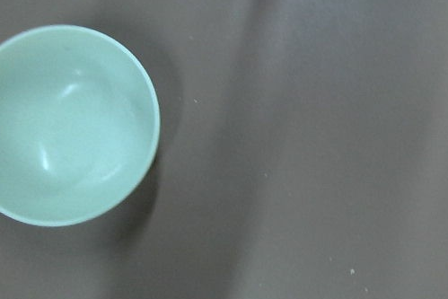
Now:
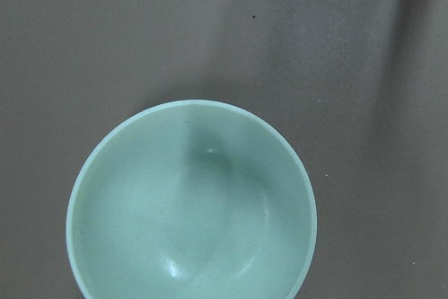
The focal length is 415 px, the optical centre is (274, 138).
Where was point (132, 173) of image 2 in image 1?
[22, 91]
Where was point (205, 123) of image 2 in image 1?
[80, 49]
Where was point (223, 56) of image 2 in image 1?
out of view
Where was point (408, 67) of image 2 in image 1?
[269, 11]
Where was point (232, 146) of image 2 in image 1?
[108, 71]
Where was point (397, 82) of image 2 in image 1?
[259, 23]
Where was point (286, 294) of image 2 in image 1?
[133, 181]
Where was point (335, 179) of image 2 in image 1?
[201, 103]
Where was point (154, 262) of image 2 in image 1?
[44, 166]
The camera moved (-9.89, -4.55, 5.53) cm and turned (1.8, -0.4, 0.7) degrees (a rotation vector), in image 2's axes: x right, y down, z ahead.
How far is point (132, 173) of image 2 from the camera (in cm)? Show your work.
In image 1: (22, 91)
Lens distortion: small
Without the rotation = (22, 91) rotated by (-1.8, 0.4, -0.7) degrees = (26, 107)
Shift in x = 26 - 132 = -106 px
Pixels from centre = 26 - 274 = -248 px
Depth = (focal length × move right - pixels from centre × move ahead) / shift = (415 × (-9.89) - (-248) × 5.53) / (-106) = (-4104.35 - (-1371.44)) / (-106) = -2732.91 / (-106) = 25.8 cm
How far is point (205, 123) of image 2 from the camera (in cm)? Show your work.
In image 1: (80, 49)
Lens distortion: small
Without the rotation = (80, 49) rotated by (-1.8, 0.4, -0.7) degrees = (84, 65)
Shift in x = 84 - 205 = -121 px
Pixels from centre = 84 - 274 = -190 px
Depth = (focal length × move right - pixels from centre × move ahead) / shift = (415 × (-9.89) - (-190) × 5.53) / (-121) = (-4104.35 - (-1050.7)) / (-121) = -3053.65 / (-121) = 25.2 cm
